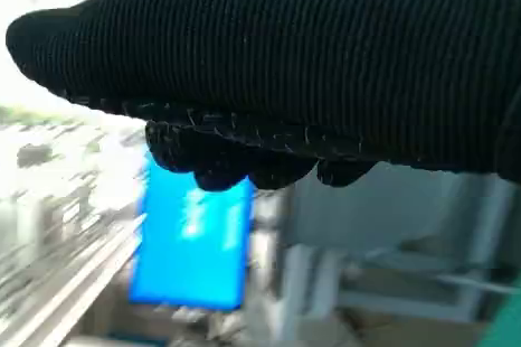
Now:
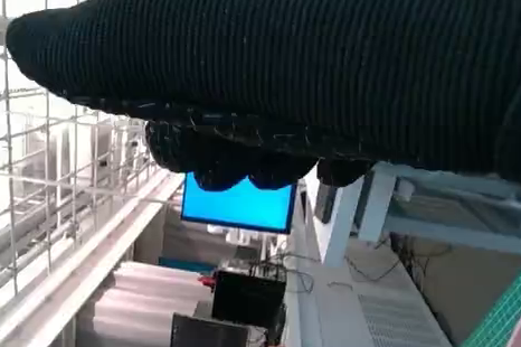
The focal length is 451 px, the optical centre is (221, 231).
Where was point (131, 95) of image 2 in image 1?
on the gripper
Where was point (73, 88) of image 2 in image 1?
on the gripper
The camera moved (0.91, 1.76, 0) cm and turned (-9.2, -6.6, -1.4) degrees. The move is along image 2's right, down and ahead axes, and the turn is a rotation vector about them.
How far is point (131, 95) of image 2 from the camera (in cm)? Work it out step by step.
Match in image 1: it moves with the camera, so can't triangulate
Depth ≈ 8.7 cm
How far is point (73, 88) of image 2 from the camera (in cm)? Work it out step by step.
Match in image 1: it moves with the camera, so can't triangulate
Depth ≈ 8.8 cm
